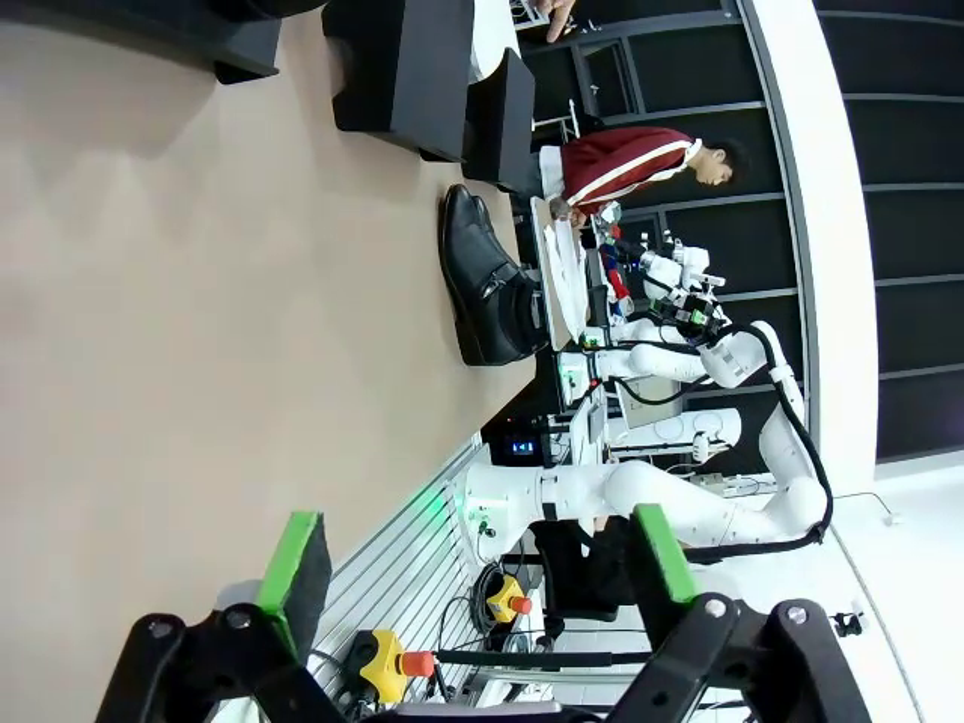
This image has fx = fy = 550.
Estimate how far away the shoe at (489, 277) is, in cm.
82.3
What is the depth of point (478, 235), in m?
0.77
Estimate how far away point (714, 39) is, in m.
4.17
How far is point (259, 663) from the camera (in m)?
0.09
